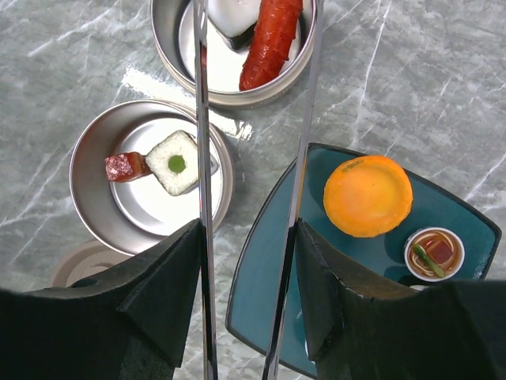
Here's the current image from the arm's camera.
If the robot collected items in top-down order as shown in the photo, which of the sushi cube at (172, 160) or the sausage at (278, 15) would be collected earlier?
the sausage

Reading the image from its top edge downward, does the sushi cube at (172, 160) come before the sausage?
no

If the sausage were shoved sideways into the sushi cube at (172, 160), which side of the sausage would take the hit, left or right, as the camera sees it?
left

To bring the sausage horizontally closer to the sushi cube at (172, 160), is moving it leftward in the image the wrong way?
no

